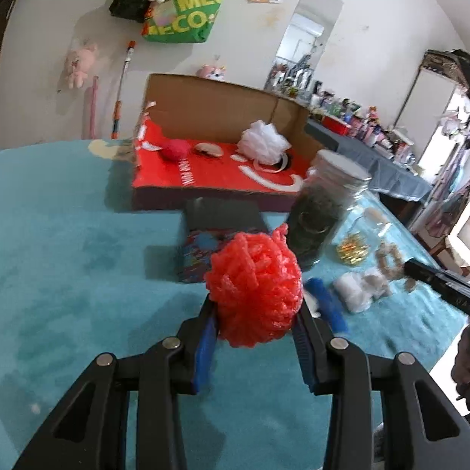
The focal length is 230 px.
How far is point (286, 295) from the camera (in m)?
0.095
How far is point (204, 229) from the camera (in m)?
0.164
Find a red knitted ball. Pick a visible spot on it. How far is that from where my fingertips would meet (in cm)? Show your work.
Where the fingertips would meet: pixel (254, 301), depth ≈ 13.1 cm
Red knitted ball: pixel (254, 278), depth ≈ 9.6 cm
Forward = object depth − fingertip depth = 9.6 − 13.1 = -3.5 cm
Right of the fingertips ≈ 0.0 cm
Down from the fingertips ≈ -1.9 cm
Distance = √(forward² + right² + down²) = √((-3.5)² + 0.0² + (-1.9)²) = 4.0 cm
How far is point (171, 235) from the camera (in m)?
0.238
